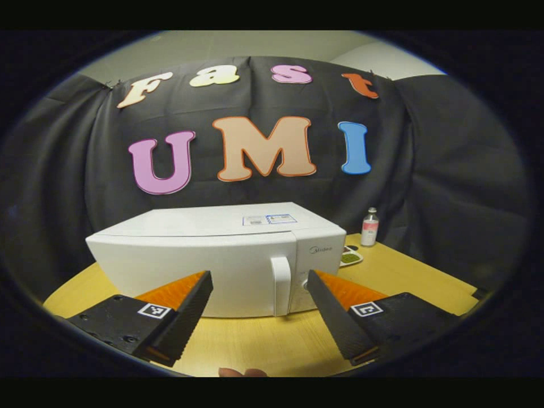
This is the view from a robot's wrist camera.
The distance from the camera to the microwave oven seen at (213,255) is 207 millimeters.
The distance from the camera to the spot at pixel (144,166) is 566 millimeters.
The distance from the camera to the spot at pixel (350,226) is 672 millimeters.
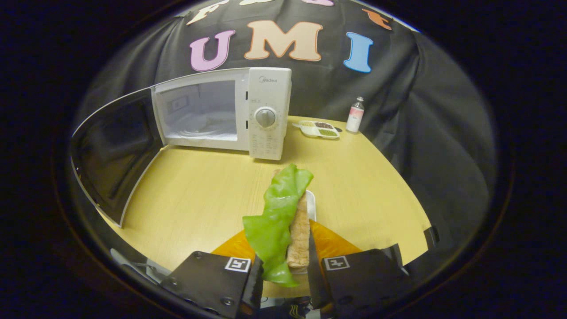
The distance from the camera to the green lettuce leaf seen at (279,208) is 101 millimeters.
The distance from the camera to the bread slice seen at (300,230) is 97 millimeters.
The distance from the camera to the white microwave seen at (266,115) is 272 millimeters.
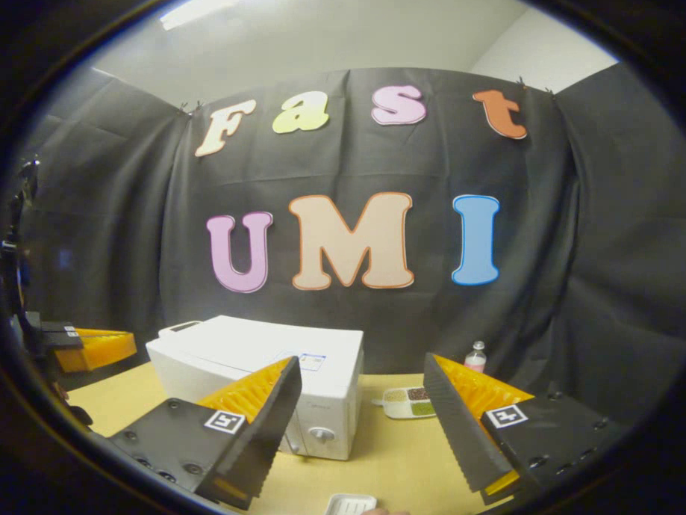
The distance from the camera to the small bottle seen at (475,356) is 503 millimeters.
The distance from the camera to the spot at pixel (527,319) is 603 millimeters.
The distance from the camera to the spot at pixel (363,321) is 681 millimeters.
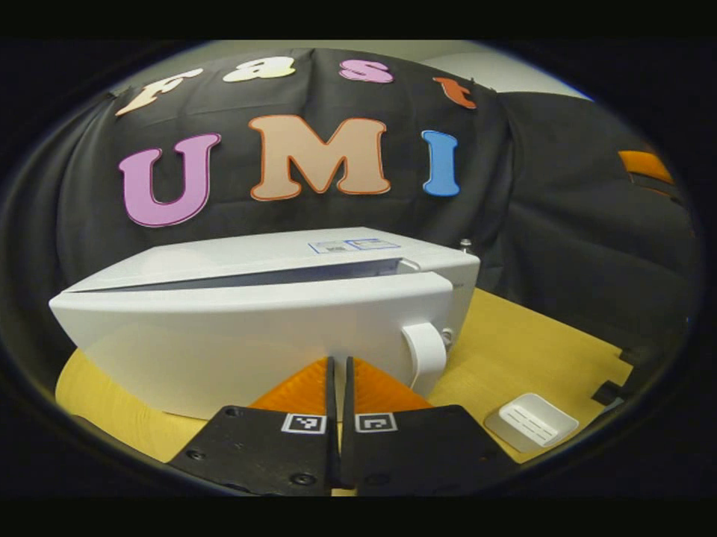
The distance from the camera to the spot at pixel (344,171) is 573 millimeters.
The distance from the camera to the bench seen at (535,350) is 331 millimeters.
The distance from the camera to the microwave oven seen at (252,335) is 122 millimeters.
